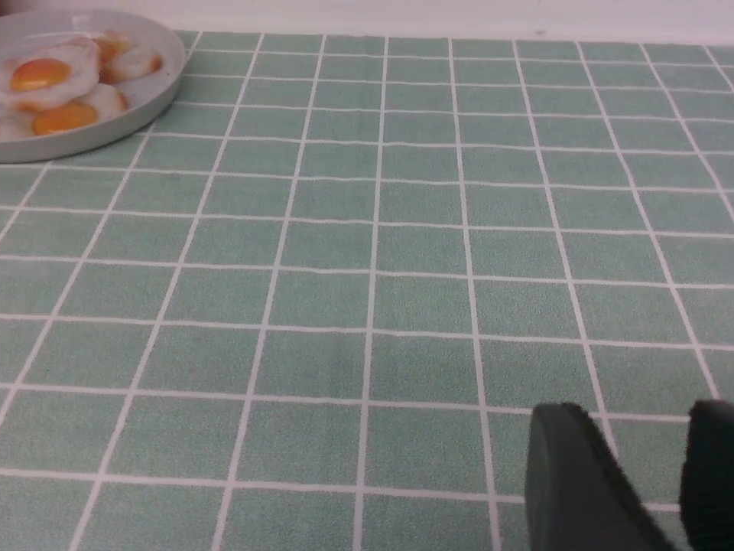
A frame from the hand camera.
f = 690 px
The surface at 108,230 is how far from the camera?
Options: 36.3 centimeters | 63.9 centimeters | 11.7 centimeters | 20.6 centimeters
36.3 centimeters
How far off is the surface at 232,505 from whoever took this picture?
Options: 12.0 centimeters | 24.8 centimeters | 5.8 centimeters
24.8 centimeters
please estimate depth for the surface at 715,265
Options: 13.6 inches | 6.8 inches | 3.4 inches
13.6 inches
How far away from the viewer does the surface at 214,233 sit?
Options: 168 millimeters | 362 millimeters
362 millimeters
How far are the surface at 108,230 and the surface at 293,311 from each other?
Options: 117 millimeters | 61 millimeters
117 millimeters
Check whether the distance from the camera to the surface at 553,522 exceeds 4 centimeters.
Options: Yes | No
Yes
